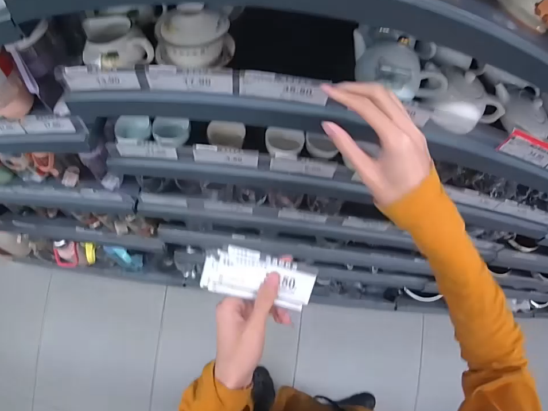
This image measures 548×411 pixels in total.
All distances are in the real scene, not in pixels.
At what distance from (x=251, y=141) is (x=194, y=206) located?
0.826ft

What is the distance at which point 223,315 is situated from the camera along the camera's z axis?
33.8 centimetres

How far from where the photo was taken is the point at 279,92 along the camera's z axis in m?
0.39

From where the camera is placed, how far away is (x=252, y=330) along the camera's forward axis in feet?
1.07

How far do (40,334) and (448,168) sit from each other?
1.74m

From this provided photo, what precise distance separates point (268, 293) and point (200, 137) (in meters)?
0.31

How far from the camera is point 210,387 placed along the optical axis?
0.32 metres

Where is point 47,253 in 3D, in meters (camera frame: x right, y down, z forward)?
(-1.012, 0.191, 1.333)

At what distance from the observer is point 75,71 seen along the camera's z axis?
0.35 meters

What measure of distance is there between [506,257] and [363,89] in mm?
777

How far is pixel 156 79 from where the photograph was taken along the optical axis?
374mm

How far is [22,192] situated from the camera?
69.2cm

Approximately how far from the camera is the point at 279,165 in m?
0.55

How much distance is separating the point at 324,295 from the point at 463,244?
1.12m

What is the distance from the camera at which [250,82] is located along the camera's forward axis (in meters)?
0.38

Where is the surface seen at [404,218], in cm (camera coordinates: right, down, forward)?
(12.2, 1.0, 31.5)

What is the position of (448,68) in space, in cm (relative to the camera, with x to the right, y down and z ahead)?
(23.1, -18.5, 39.6)

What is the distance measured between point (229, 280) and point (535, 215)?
2.018ft
